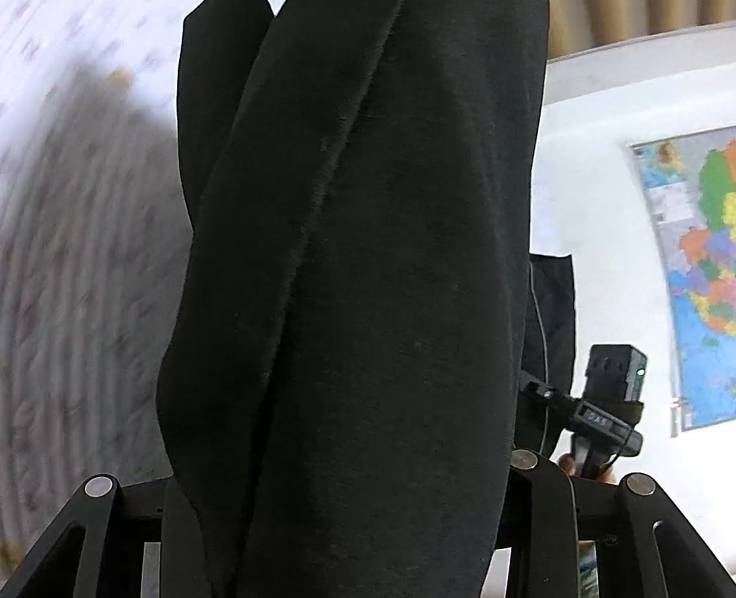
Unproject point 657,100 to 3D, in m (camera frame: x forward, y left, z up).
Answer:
(0.897, -0.894, 0.597)

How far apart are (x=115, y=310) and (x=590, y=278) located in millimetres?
1184

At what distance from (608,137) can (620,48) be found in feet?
0.981

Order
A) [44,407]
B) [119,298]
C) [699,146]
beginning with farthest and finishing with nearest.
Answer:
[699,146]
[119,298]
[44,407]

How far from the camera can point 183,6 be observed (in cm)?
25.3

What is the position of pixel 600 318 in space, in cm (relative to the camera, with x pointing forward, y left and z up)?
(104.1, -67.5, -6.6)

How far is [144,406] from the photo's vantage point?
7.51 inches

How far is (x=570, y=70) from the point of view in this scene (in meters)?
0.960

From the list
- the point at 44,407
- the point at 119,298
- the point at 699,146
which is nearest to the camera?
the point at 44,407

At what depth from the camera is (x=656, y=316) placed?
95.9 cm

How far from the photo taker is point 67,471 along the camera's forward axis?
0.143 metres

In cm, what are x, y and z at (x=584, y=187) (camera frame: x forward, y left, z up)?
(108.5, -66.8, 33.4)

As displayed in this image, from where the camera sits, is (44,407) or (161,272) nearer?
(44,407)

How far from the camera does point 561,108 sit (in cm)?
101.5

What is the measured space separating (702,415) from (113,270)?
4.462ft

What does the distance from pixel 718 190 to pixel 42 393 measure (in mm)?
1447

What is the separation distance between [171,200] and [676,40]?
4.528 ft

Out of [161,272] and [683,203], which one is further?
[683,203]

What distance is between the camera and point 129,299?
0.197 meters

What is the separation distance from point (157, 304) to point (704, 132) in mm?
1438

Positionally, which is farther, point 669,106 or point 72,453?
point 669,106

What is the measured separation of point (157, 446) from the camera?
19.2 centimetres

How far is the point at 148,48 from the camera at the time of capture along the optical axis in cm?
22.5
